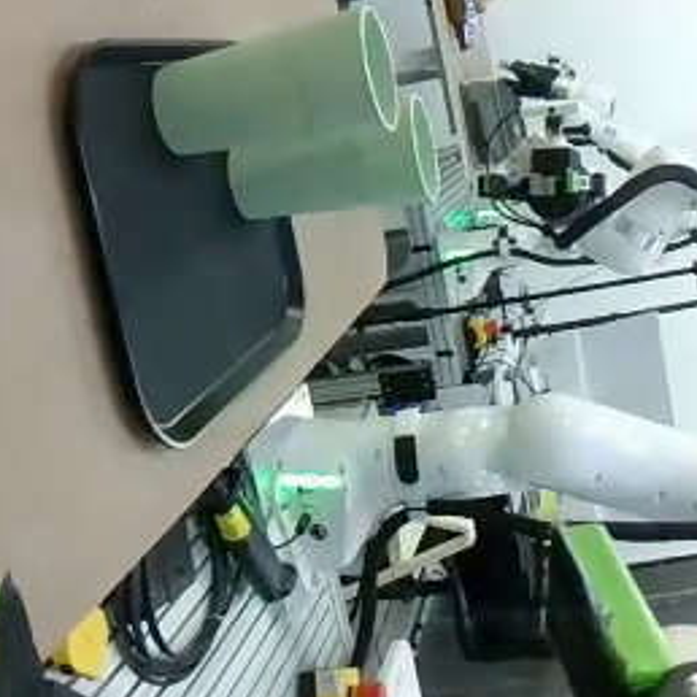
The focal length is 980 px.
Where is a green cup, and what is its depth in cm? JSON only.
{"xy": [317, 79], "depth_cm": 62.3}
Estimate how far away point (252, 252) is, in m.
0.81
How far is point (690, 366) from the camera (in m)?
3.36
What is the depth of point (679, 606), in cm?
385.2
